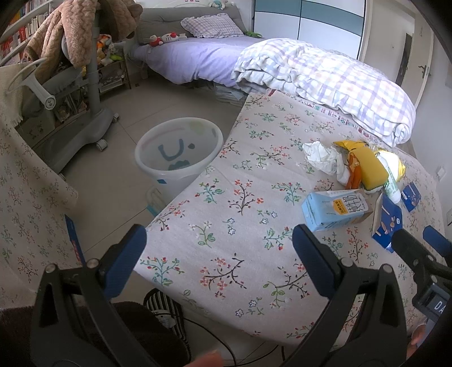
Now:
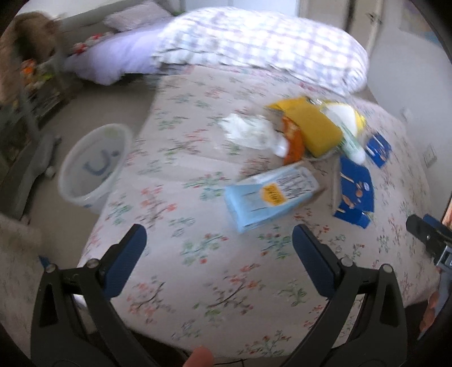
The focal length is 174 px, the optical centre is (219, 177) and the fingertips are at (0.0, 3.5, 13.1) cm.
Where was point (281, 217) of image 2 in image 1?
[339, 227]
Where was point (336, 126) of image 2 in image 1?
[385, 169]
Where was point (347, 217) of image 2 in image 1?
[381, 240]
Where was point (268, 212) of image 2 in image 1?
[336, 217]
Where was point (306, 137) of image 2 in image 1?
[363, 172]
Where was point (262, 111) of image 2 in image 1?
[331, 145]
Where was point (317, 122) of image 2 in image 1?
[372, 162]
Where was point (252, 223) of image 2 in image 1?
[325, 222]
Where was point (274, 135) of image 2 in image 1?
[342, 165]
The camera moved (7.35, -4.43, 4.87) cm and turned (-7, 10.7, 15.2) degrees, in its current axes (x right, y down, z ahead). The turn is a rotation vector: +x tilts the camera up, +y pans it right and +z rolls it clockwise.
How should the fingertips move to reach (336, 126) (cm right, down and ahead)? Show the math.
Same point in image 1: (385, 169)
Lens distortion: too large to triangulate
Depth ≈ 21.1 cm
Right of the camera ≈ 17.8 cm
Down from the camera ≈ -7.7 cm
Offset = (right, down, depth) - fingertips = (17.8, -7.7, 21.1) - (0.0, 3.5, 13.1) = (17.8, -11.2, 8.0) cm
Is that point where the fingertips would close? no
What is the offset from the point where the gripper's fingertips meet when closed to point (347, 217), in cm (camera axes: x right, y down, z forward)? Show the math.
Same point in image 1: (381, 240)
Lens distortion: significant, but it mostly cancels in the depth
Corrected for the turn = (381, 240) rotated by (7, -10.7, -15.2) degrees = (333, 177)
Parallax in y = 177 - 217 = -40 px
Pixels from centre = 177 - 177 = 0 px
Depth = (focal length × move down - pixels from centre × move ahead) / parallax = (174 × (-4.43) - 0 × 4.87) / (-40) = (-770.82 - 0) / (-40) = -770.82 / (-40) = 19.3 cm
Right of the camera ≈ 18.3 cm
Down from the camera ≈ 5.6 cm
Offset = (right, down, depth) - fingertips = (18.3, 5.6, 19.3) - (0.0, 3.5, 13.1) = (18.3, 2.1, 6.2) cm
Is that point where the fingertips would close? no
